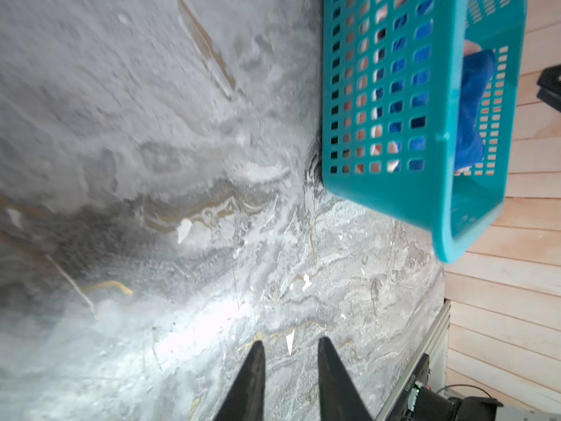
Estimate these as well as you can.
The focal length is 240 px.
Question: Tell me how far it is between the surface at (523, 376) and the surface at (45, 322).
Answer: The surface at (523, 376) and the surface at (45, 322) sit about 91.7 centimeters from each other.

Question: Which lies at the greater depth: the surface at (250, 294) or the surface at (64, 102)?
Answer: Comparing the surface at (64, 102) and the surface at (250, 294), the more distant object is the surface at (250, 294).

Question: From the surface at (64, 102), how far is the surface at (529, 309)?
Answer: distance from the surface at (64, 102) to the surface at (529, 309) is roughly 84.7 centimeters

